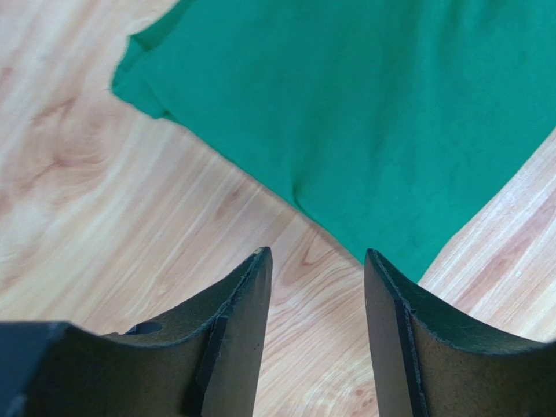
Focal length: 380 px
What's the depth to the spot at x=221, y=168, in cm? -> 26.1
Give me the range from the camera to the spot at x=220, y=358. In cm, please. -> 7.7
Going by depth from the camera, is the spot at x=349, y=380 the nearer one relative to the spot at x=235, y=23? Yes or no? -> No.
